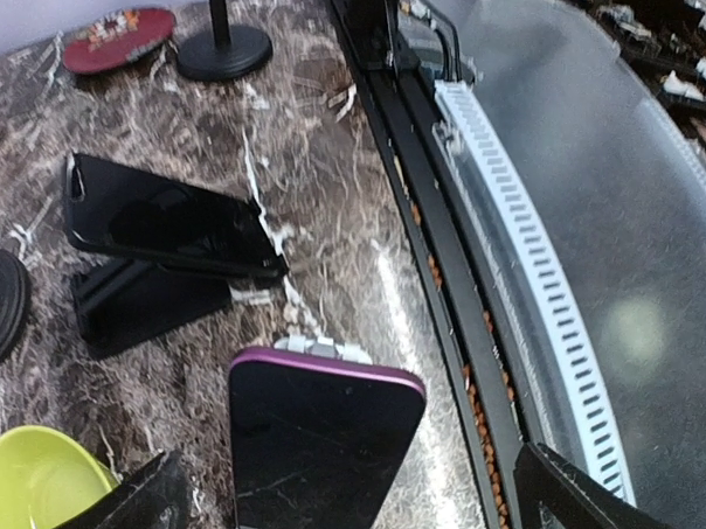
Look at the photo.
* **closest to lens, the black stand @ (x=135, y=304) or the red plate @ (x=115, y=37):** the black stand
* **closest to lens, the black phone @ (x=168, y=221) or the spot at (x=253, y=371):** the spot at (x=253, y=371)
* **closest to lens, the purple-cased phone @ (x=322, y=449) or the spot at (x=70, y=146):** the purple-cased phone @ (x=322, y=449)
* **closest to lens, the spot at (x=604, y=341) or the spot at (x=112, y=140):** the spot at (x=604, y=341)
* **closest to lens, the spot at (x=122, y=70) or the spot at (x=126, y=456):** the spot at (x=126, y=456)
